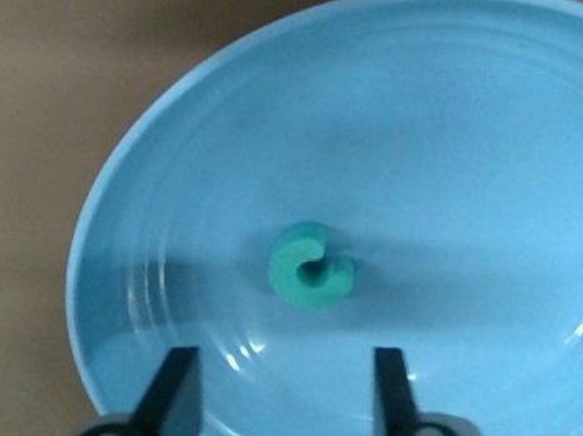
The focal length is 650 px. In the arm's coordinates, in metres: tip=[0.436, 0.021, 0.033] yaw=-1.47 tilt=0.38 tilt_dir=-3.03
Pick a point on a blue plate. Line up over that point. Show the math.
Blue plate: at (550, 198)
Spot straight below the gripper: (289, 303)
Gap right in the picture ≈ 0.076 m
Gap up in the picture ≈ 0.029 m
Picture right, in the arm's axes = (cos(yaw), sin(yaw)) = (cos(-1.47), sin(-1.47)) = (0.101, -0.995)
Picture up, in the arm's axes = (-sin(yaw), cos(yaw)) = (0.995, 0.101)
Move = gap right × picture right + gap up × picture up = 0.076 × (0.101, -0.995) + 0.029 × (0.995, 0.101) = (0.037, -0.073) m
Goal = tip + move = (0.436, 0.021) + (0.037, -0.073) = (0.473, -0.052) m
Length of the move = √(0.037² + (-0.073)²) = 0.082 m
Lined up to begin with (within 0.02 m)? 0.082 ≥ 0.02, so no
